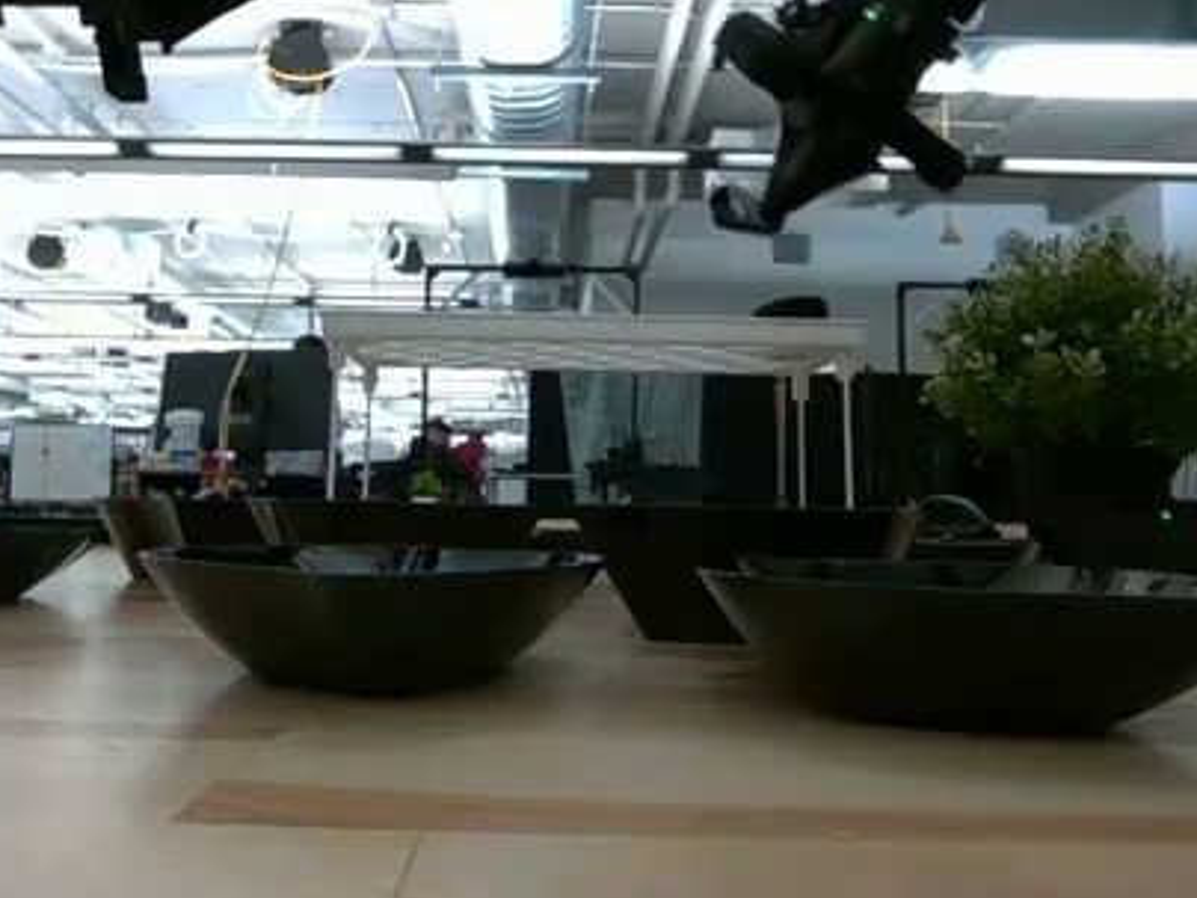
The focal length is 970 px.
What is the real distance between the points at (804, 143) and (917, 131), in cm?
7.9
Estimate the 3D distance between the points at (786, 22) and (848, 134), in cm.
8.0
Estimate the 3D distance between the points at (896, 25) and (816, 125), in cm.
6.8
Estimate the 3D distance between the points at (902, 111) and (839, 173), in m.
0.049
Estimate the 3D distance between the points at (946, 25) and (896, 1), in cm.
3.2
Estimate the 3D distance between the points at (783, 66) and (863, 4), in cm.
8.4
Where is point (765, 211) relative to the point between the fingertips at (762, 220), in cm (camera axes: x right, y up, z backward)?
0.0, 0.4, 0.9
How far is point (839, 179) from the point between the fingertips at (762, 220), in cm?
5.7
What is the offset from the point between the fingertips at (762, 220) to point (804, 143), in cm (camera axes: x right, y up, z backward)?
1.7, 4.1, 3.6
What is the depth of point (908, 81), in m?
0.569
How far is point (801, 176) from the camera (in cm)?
60.3
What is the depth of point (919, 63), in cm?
56.3
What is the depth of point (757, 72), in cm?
54.0
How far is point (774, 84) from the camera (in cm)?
54.5
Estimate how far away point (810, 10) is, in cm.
60.5
